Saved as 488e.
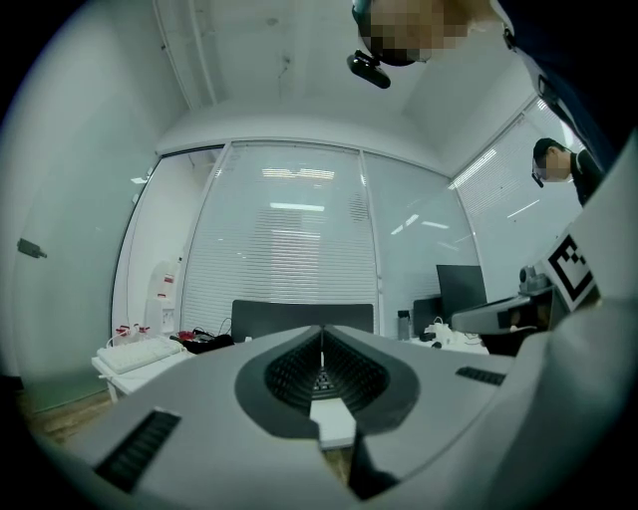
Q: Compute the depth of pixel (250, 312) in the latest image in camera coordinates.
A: Somewhere near 71.6 cm.
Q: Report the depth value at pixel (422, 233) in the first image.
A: Somewhere near 104.2 cm.
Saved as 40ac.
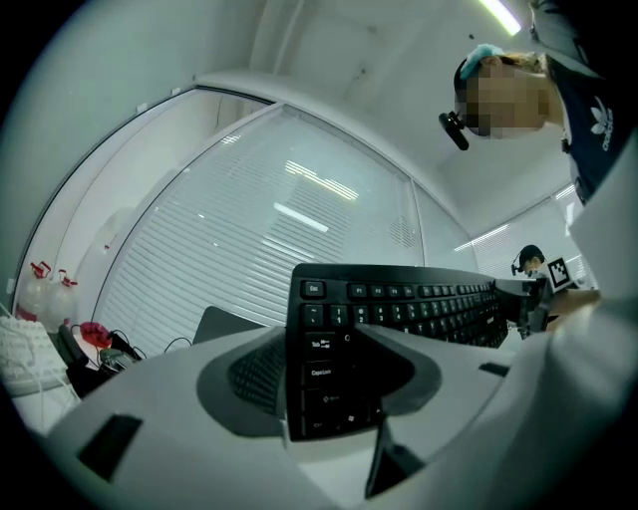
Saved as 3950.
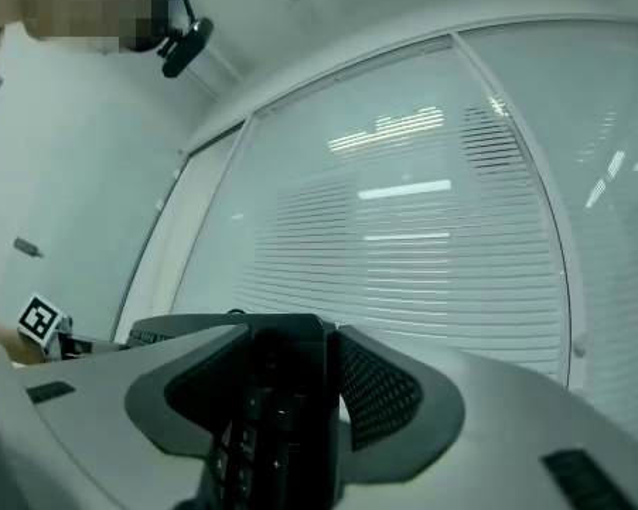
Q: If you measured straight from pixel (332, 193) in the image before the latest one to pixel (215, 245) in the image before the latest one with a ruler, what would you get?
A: My estimate is 51.8 cm.
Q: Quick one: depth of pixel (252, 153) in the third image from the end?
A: I'd say 107.3 cm.
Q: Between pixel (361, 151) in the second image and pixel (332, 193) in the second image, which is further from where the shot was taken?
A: I'd go with pixel (361, 151) in the second image.
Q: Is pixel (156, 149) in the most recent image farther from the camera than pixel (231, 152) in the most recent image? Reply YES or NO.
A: YES
